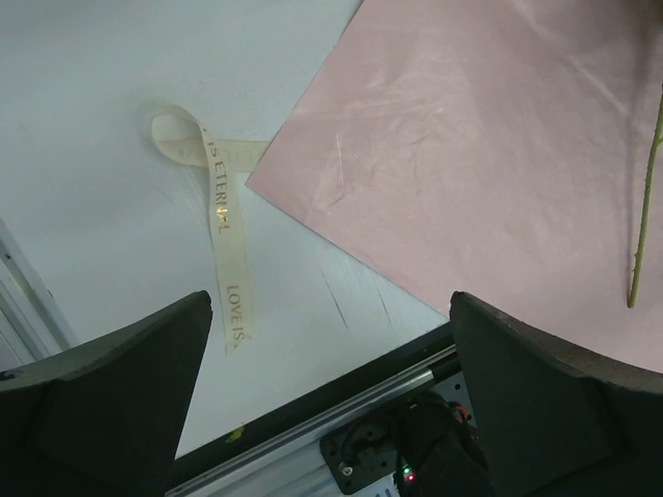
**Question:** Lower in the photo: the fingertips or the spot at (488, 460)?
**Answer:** the spot at (488, 460)

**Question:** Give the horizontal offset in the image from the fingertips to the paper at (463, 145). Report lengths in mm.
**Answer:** right 118mm

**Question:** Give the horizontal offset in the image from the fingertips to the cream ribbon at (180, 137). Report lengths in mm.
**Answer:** left 118mm

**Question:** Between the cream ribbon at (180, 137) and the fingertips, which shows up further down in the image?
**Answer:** the fingertips

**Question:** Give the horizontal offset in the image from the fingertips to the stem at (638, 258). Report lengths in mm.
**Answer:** right 326mm

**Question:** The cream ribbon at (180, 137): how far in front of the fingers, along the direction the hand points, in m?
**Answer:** 0.188m

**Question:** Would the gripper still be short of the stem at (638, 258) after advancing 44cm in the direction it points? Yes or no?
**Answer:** no

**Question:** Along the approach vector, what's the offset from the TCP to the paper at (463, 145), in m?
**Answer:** 0.227m

